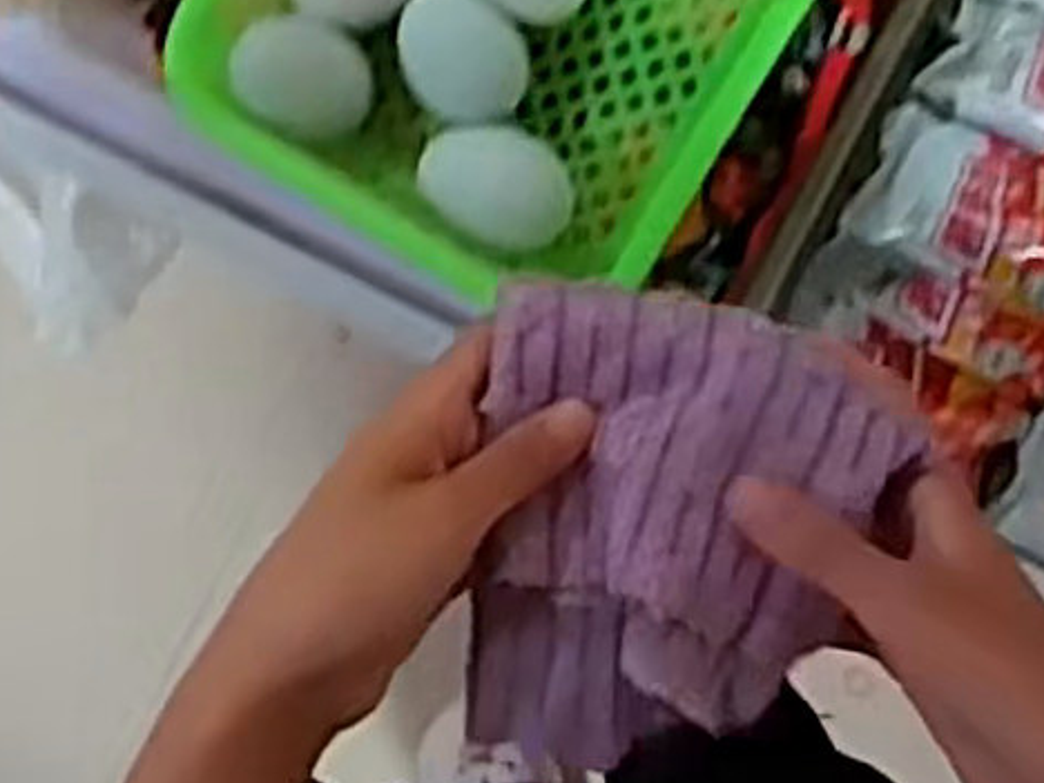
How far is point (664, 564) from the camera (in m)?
0.413
